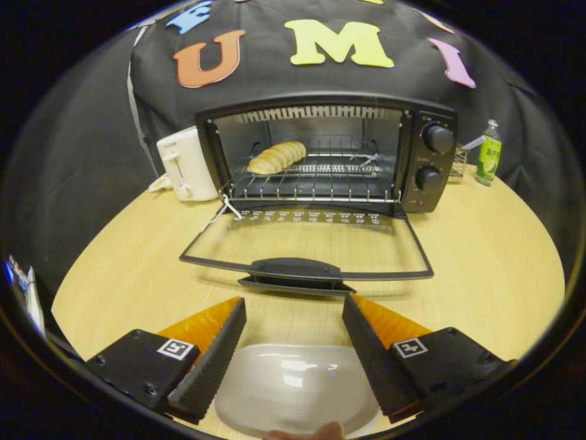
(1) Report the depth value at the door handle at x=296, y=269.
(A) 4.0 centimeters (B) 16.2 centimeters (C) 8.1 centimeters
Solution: (B)
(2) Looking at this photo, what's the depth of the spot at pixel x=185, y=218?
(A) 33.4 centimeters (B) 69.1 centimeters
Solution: (A)
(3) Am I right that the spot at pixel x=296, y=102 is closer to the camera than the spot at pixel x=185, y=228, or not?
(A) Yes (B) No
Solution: (A)
